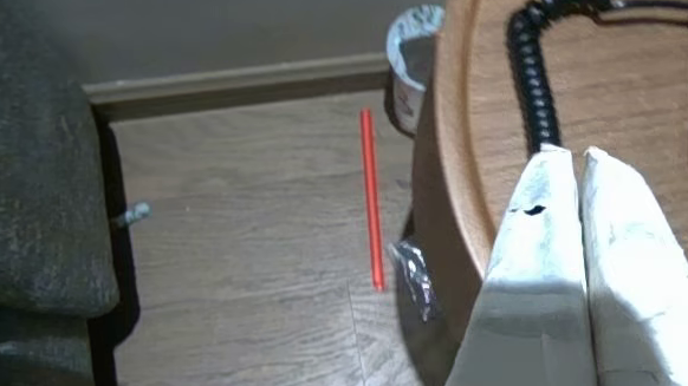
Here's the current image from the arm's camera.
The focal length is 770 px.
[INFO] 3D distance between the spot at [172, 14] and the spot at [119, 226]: 297 millimetres
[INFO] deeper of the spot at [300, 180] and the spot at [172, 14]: the spot at [300, 180]
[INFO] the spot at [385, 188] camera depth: 995 millimetres
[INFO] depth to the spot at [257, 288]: 957 millimetres
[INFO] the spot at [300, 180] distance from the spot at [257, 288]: 146 millimetres
